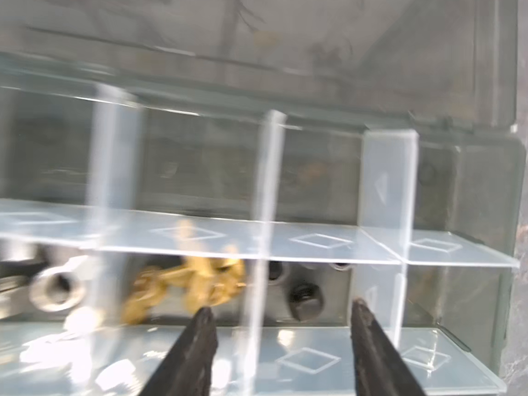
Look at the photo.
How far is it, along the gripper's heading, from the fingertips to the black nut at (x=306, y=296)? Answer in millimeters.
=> about 78 millimeters
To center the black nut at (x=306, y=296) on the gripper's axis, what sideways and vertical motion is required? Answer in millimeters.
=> right: 16 millimeters / down: 78 millimeters
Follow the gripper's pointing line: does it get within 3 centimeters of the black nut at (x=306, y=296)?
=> no
